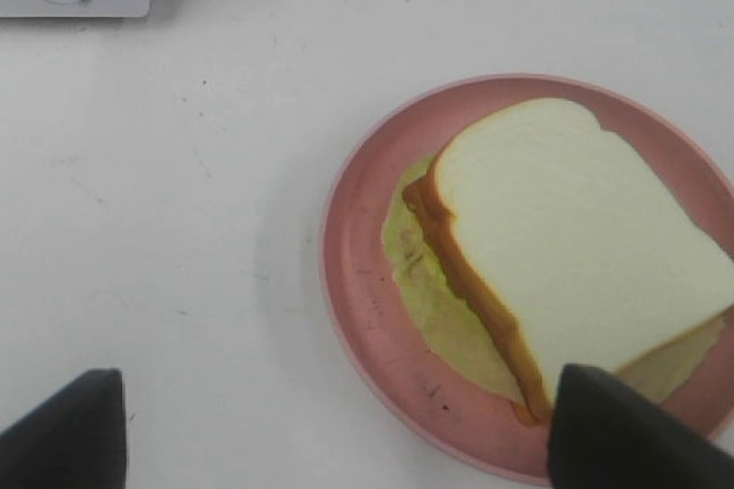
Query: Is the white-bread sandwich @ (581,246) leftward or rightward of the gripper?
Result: Right.
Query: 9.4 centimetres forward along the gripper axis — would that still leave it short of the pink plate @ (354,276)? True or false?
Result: True.
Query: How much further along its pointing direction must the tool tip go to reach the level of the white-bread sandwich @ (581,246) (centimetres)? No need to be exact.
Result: 18 centimetres.
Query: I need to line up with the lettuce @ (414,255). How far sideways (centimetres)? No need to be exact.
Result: Right 4 centimetres.
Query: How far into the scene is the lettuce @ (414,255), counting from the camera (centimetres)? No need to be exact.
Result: 34 centimetres.
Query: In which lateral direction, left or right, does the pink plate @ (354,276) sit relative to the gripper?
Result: Right.
